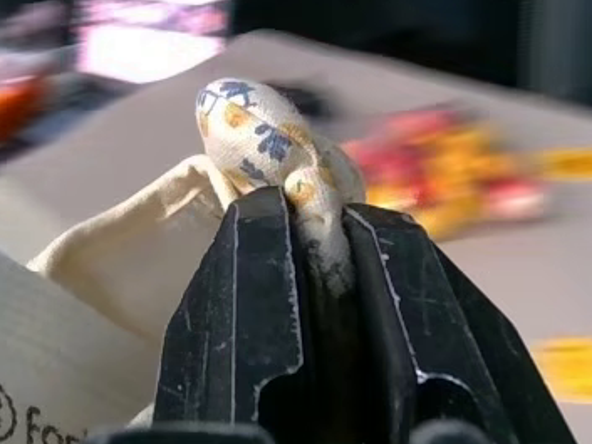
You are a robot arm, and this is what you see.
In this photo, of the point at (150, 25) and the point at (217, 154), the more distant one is the point at (150, 25).
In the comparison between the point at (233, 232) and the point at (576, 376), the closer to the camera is the point at (233, 232).
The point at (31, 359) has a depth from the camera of 106 millimetres.
